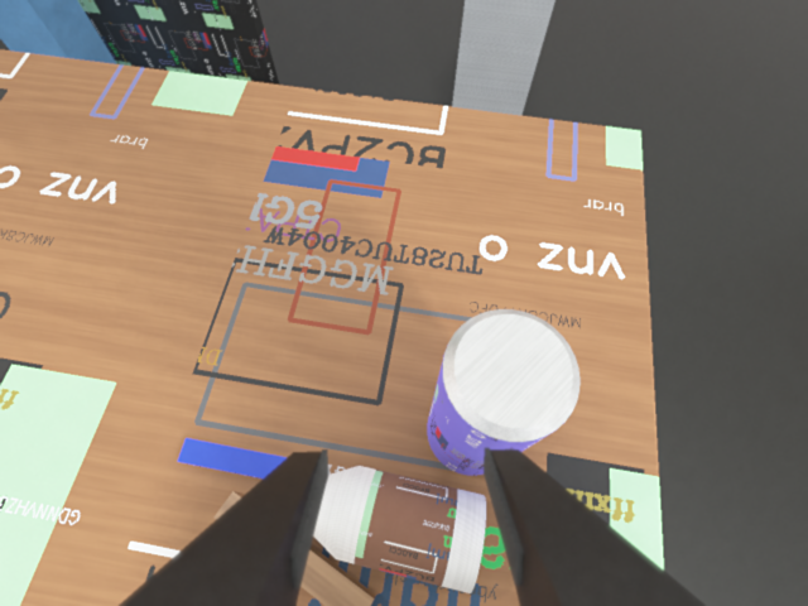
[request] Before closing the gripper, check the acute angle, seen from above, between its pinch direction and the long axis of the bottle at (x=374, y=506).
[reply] 13°.
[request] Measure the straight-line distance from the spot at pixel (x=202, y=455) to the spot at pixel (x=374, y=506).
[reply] 121 millimetres.
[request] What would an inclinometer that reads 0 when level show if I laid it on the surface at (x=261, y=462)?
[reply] 0°.
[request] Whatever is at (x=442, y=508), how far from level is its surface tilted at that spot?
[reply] 29°.
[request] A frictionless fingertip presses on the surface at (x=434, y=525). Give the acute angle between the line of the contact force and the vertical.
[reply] 6°.
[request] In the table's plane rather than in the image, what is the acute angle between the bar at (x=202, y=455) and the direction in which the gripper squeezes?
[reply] 11°.
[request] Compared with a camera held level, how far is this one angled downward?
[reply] 65°.
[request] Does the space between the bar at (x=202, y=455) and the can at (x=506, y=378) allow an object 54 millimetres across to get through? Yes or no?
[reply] Yes.
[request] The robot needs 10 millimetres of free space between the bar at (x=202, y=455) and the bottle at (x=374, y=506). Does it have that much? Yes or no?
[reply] Yes.
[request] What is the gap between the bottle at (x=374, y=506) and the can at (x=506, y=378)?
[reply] 11 millimetres.
